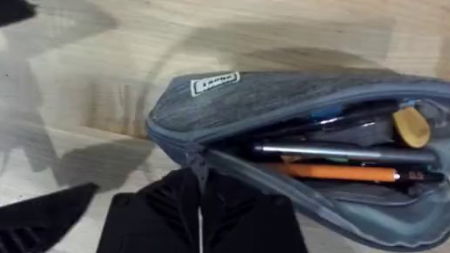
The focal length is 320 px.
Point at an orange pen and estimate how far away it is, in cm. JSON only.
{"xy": [345, 172], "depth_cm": 24.6}
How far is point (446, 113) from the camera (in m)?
0.23
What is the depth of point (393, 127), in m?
0.24
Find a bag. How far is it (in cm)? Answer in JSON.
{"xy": [282, 97], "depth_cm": 18.9}
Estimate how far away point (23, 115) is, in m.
0.30
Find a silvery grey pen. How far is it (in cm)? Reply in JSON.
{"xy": [326, 151], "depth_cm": 24.0}
